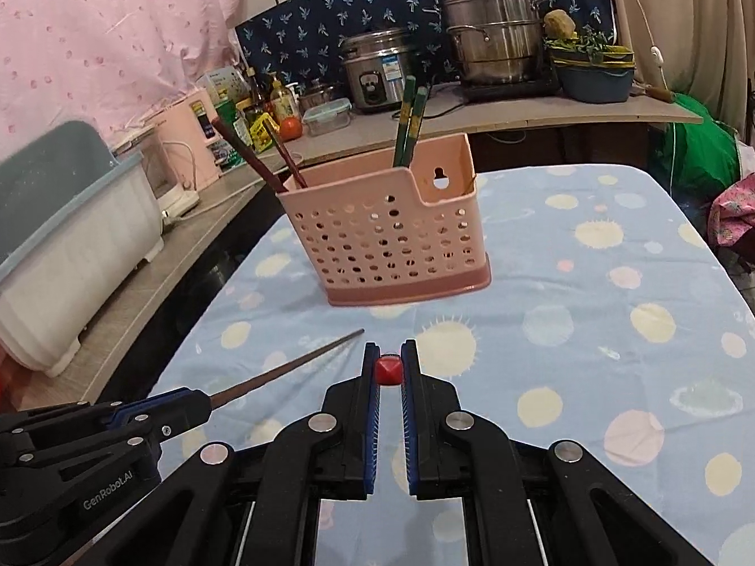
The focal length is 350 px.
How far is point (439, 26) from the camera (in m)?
1.031
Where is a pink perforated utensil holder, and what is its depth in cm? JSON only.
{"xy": [384, 233], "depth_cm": 32.1}
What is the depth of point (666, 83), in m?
0.654
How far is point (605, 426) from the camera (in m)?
0.198
